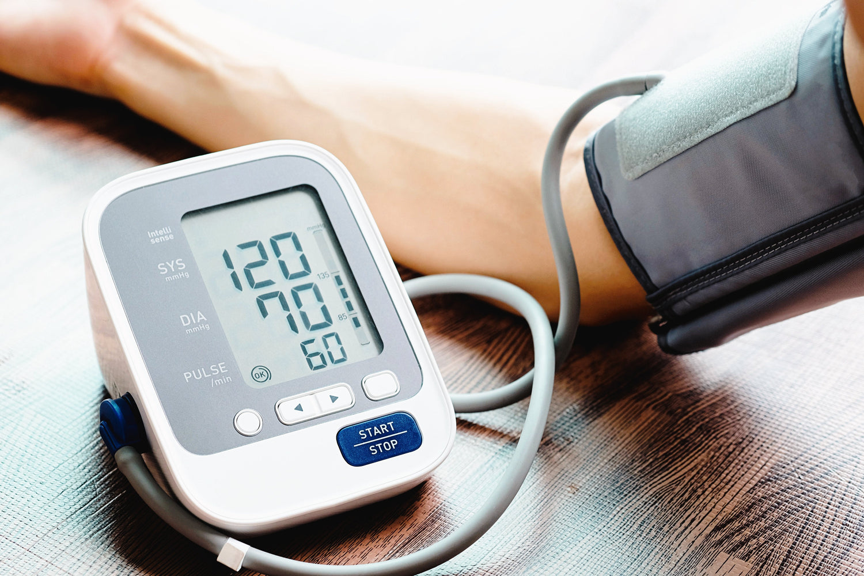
Please report the distance between the lens and the blue tube connector.
37.0 cm.
How far away from the viewer does point column 711, row 478 sit?
42.2 cm.
Estimate the camera's range to the gray rubber tube at column 556, row 243.
44.2 cm.
So how far away from us is the gray front panel in this picture?
39.3 cm.
